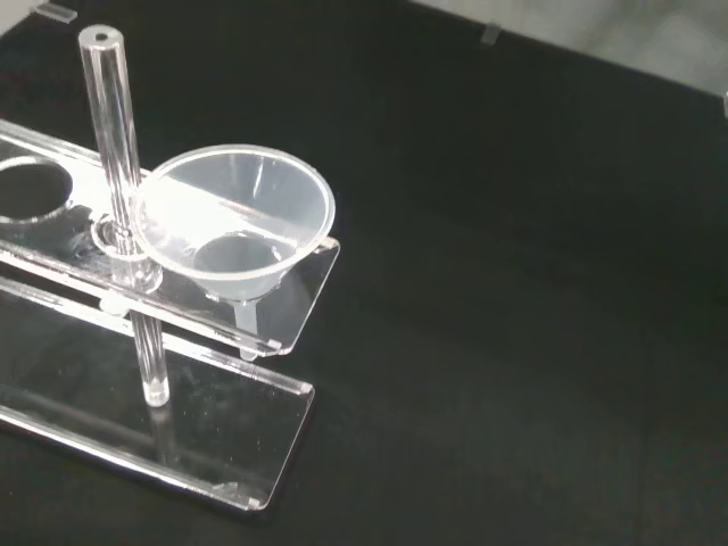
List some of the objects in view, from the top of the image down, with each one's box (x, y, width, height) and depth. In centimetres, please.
1. clear tape piece: [481, 22, 21, 24]; 84.9 cm
2. clear plastic rod: [78, 25, 91, 382]; 27.0 cm
3. clear acrylic rack: [0, 25, 339, 486]; 45.8 cm
4. clear plastic funnel: [132, 144, 202, 157]; 35.6 cm

